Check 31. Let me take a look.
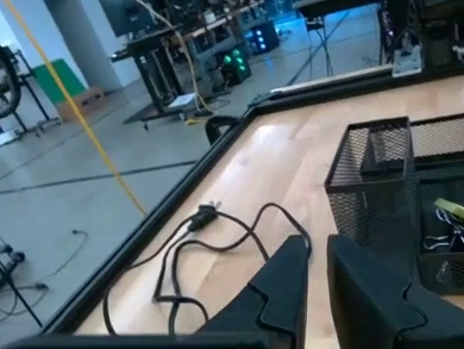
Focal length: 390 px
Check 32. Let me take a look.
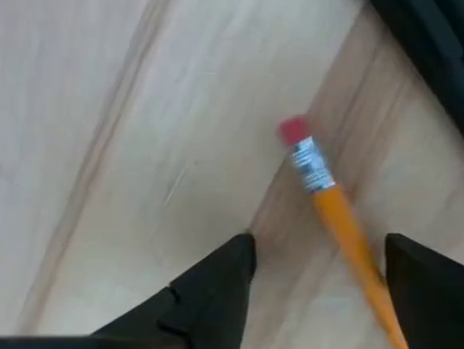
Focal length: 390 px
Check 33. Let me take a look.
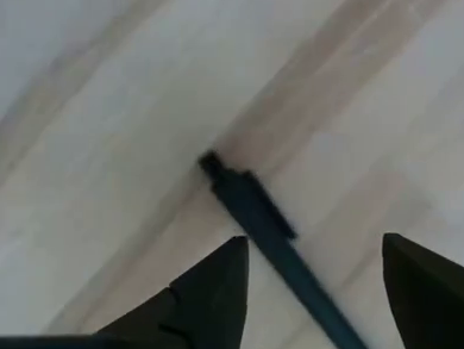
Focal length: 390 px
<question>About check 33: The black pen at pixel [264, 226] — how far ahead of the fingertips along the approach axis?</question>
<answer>0.018 m.</answer>
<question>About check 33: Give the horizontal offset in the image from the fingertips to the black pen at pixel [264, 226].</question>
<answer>Left: 0.014 m.</answer>
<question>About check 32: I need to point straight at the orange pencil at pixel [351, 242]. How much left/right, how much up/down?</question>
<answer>Right: 0.005 m; up: 0.018 m.</answer>
